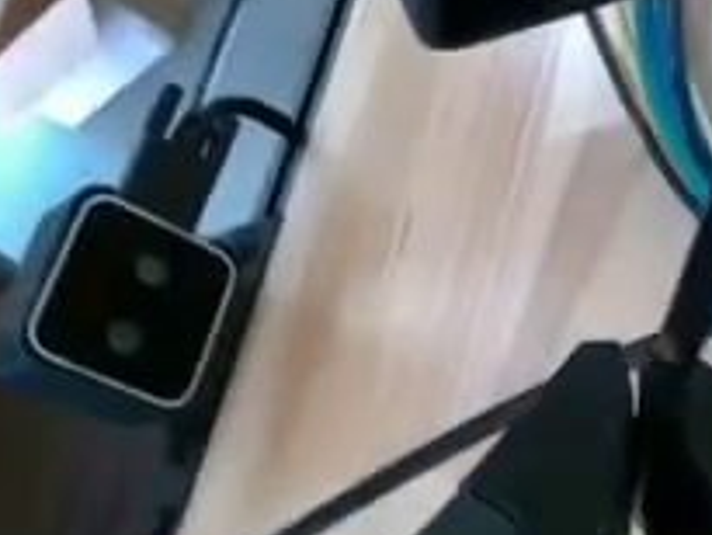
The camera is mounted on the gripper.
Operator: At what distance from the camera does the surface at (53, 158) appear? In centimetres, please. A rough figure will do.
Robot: Looks like 280 cm.
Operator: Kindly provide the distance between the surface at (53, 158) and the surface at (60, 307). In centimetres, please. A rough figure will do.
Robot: About 261 cm.
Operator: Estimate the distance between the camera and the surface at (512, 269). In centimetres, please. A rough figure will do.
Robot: It's roughly 23 cm from the lens.
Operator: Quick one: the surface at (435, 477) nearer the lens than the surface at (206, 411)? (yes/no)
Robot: yes
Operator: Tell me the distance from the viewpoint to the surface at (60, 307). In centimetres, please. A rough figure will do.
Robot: I'd say 27 cm.
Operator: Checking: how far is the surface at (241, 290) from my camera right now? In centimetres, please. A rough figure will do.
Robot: Looks like 30 cm.
